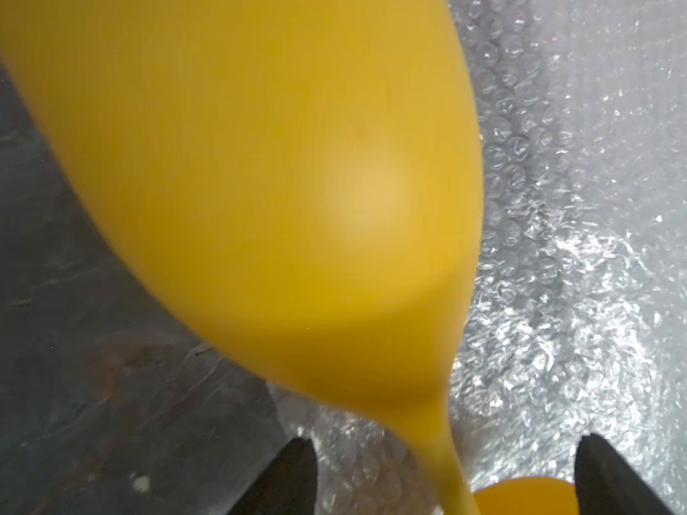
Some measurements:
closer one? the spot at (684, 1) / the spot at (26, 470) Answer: Closer: the spot at (26, 470)
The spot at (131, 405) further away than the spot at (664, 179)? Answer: no
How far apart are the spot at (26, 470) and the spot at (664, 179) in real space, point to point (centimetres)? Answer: About 24.9 cm.
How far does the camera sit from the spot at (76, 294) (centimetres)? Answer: It's about 12.3 cm away.
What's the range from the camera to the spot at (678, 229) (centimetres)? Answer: Approximately 18.4 cm.
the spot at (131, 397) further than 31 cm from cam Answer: no
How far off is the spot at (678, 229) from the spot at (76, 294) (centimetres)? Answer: roughly 24.0 cm
